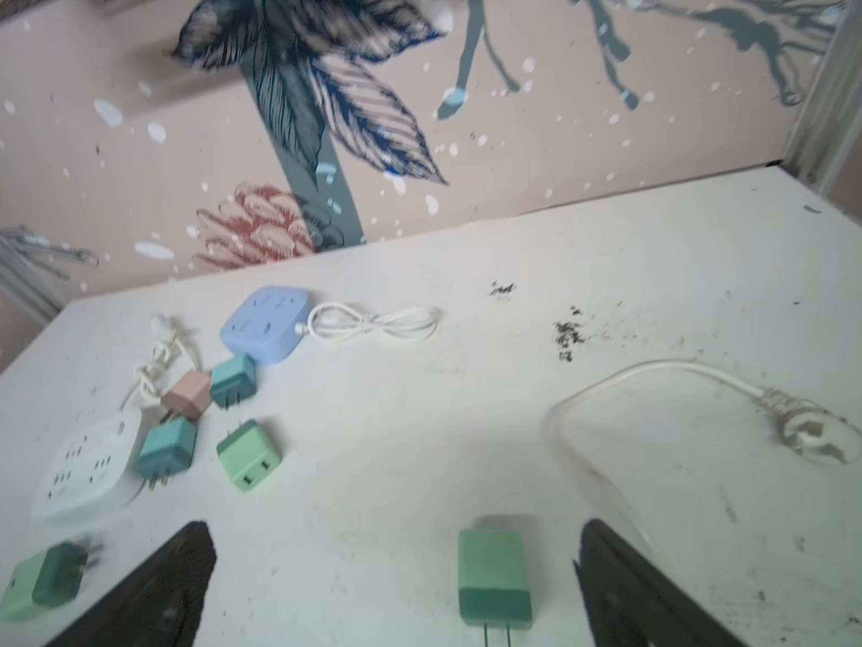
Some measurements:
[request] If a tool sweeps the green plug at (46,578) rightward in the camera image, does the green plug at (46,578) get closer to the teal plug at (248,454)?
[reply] Yes.
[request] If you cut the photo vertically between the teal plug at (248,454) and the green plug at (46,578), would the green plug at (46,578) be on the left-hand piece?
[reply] Yes.
